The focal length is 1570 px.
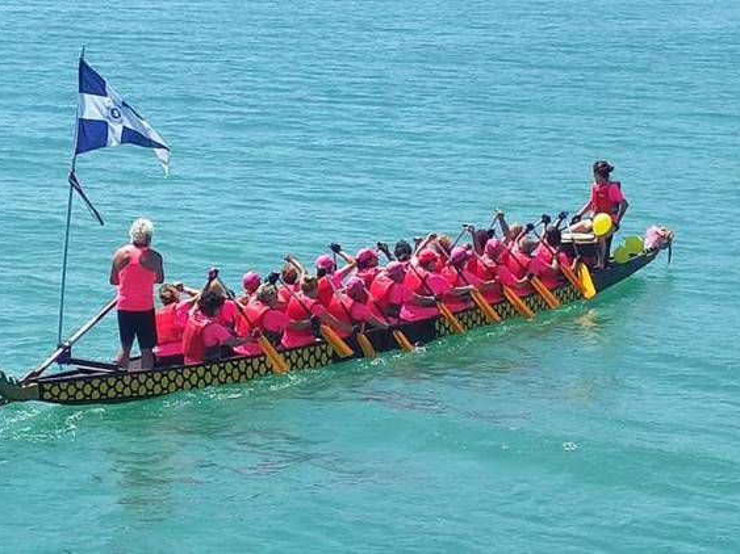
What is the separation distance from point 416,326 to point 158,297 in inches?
167

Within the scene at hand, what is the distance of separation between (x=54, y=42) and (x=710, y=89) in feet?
81.1

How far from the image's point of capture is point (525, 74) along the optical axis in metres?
55.7

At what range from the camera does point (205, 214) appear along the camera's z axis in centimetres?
3590

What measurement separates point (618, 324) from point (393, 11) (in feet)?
149

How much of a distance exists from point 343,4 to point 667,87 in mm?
23869

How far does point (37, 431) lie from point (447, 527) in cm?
588

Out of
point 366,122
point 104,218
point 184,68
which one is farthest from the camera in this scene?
point 184,68

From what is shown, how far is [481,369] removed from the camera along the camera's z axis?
25539mm

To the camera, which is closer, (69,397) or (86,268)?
(69,397)

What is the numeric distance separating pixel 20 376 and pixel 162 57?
34.7m

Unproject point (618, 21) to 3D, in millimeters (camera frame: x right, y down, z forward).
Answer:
(10807, -11125, 68591)

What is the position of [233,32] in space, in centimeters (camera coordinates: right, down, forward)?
(-560, -1004, 6428)

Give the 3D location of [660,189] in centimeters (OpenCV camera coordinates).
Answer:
(738, -222, 4008)

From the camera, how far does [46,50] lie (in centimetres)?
5831

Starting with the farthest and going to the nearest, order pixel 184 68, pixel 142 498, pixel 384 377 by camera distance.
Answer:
pixel 184 68, pixel 384 377, pixel 142 498

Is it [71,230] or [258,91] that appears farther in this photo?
[258,91]

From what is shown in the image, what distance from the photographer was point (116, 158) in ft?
138

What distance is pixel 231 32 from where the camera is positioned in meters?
64.3

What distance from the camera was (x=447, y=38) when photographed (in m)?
63.6

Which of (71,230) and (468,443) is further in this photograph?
(71,230)

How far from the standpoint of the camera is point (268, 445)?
21712 mm

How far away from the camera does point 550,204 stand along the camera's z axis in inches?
1498
